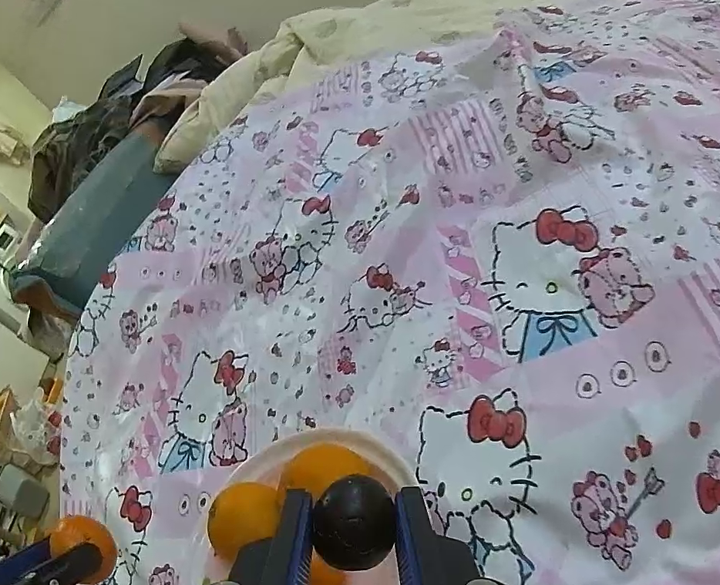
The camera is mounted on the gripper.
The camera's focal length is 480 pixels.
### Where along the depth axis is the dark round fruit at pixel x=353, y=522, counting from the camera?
The depth is 10 cm.

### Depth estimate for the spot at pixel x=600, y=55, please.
Its depth is about 44 cm.

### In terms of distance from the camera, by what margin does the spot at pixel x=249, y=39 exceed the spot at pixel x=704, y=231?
I'd say 111 cm.

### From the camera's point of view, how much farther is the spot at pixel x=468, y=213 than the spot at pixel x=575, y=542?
Approximately 21 cm.

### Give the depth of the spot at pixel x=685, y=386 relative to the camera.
20 cm or so.

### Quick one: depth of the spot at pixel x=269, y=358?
Estimated at 41 cm.

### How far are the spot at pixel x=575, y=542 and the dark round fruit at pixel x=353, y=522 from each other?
Roughly 16 cm in a straight line.

